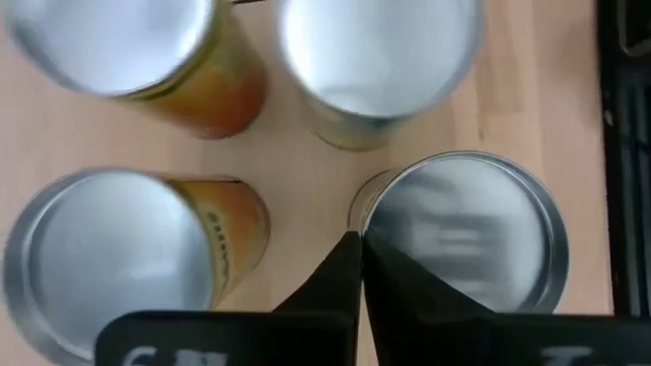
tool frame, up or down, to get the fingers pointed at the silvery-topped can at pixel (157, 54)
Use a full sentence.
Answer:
For pointing at the silvery-topped can at pixel (157, 54), the required vertical shift in the gripper's frame is up.
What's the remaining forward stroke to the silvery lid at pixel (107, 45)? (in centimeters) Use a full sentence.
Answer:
The fingertips would draw level with the silvery lid at pixel (107, 45) after a forward move of 2.0 centimetres.
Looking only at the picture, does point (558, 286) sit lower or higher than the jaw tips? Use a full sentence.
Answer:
In the picture, point (558, 286) appears lower than the jaw tips.
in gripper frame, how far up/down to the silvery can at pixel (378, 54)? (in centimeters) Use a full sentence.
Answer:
The TCP, moving up or down in the end effector's frame to center on the silvery can at pixel (378, 54), needs to go 5.9 centimetres up.
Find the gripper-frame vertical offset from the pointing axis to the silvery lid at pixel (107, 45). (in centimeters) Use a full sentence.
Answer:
The gripper's vertical error to the silvery lid at pixel (107, 45), expressed in its own frame, is 6.2 centimetres up.
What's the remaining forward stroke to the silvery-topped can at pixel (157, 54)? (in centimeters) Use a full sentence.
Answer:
The fingertips would draw level with the silvery-topped can at pixel (157, 54) after a forward move of 1.9 centimetres.
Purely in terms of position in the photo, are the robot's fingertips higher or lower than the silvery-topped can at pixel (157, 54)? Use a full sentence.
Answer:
The robot's fingertips are lower in the photo.
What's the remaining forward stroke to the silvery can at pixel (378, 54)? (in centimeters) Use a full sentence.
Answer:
The fingertips would draw level with the silvery can at pixel (378, 54) after a forward move of 2.1 centimetres.
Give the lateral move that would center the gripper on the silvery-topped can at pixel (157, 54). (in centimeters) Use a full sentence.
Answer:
Taken left-right from the claw, the silvery-topped can at pixel (157, 54) is located 6.6 centimetres to the left.
